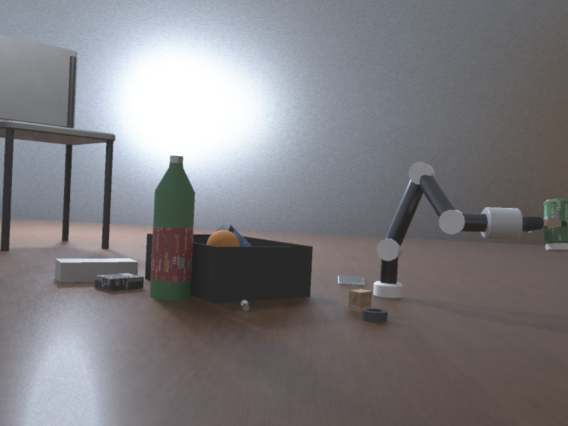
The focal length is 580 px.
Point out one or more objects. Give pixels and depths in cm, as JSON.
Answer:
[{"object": "box", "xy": [118, 282], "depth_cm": 132.4}, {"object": "phone", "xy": [351, 280], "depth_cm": 163.7}, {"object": "block", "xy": [359, 299], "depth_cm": 120.7}, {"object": "bottle", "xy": [172, 234], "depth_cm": 123.3}]

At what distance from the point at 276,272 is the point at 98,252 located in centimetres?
108.1

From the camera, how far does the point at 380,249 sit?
140.6 cm

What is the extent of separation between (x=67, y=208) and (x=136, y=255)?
0.64 m

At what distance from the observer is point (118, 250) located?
227.4 centimetres

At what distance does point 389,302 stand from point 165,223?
0.54 metres

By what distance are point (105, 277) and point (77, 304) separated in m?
0.20

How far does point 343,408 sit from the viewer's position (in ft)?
2.06

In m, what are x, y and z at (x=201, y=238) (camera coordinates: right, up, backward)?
(-0.231, -0.072, -1.613)

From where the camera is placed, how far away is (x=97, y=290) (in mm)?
1318

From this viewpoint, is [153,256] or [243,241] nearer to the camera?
[153,256]

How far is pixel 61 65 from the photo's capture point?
253.1cm

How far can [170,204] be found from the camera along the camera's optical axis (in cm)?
123.2

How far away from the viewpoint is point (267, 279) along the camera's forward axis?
129.7cm

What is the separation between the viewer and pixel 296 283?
4.410ft

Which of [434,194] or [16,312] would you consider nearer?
[16,312]

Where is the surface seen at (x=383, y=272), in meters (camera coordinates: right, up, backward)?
(0.243, -0.145, -1.415)

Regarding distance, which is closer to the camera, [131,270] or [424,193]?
[424,193]
